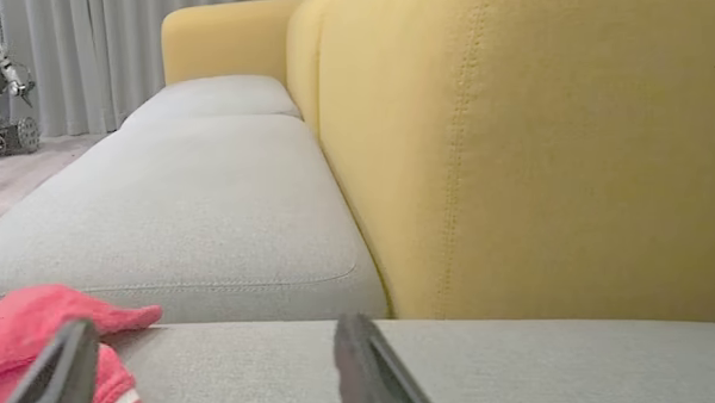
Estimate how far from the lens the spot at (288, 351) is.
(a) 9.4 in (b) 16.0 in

b

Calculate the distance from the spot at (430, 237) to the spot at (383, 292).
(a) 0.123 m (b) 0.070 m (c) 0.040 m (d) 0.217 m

a

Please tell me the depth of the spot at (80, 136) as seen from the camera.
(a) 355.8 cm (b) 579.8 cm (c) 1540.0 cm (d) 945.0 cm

a

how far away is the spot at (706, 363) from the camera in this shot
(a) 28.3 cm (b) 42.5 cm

b

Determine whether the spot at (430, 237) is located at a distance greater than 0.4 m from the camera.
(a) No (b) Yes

b

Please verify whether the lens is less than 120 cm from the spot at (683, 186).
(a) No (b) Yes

b

